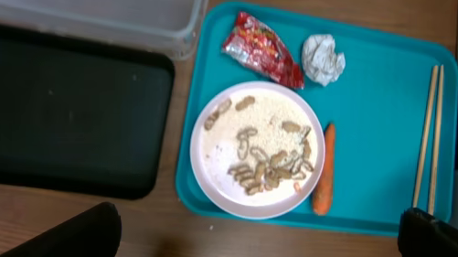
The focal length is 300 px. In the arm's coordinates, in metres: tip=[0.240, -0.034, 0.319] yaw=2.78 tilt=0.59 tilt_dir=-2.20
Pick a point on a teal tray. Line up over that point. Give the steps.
Teal tray: pixel (374, 101)
Going straight down, the gripper lands at: (219, 162)
Error right in the image ≈ 0.238 m
Error up in the image ≈ 0.094 m
Image right, in the arm's axes = (cos(yaw), sin(yaw)) = (cos(2.78), sin(2.78)) = (-0.935, 0.354)
Image up, in the arm's axes = (-sin(yaw), cos(yaw)) = (-0.354, -0.935)
Move = error right × image right + error up × image up = 0.238 × (-0.935, 0.354) + 0.094 × (-0.354, -0.935) = (-0.256, -0.004) m
Target = tip + move = (0.240, -0.034) + (-0.256, -0.004) = (-0.016, -0.038) m
Length of the move = √((-0.256)² + (-0.004)²) = 0.256 m
Lined up before moving (within 0.02 m)? 0.256 ≥ 0.02, so no
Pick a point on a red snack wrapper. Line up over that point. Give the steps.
Red snack wrapper: pixel (254, 46)
Going straight down, the gripper lands at: (219, 162)
Error right in the image ≈ 0.046 m
Error up in the image ≈ 0.164 m
Image right, in the arm's axes = (cos(yaw), sin(yaw)) = (cos(2.78), sin(2.78)) = (-0.935, 0.354)
Image up, in the arm's axes = (-sin(yaw), cos(yaw)) = (-0.354, -0.935)
Move = error right × image right + error up × image up = 0.046 × (-0.935, 0.354) + 0.164 × (-0.354, -0.935) = (-0.101, -0.137) m
Target = tip + move = (0.240, -0.034) + (-0.101, -0.137) = (0.139, -0.171) m
Length of the move = √((-0.101)² + (-0.137)²) = 0.170 m
Lined up before moving (within 0.02 m)? 0.170 ≥ 0.02, so no
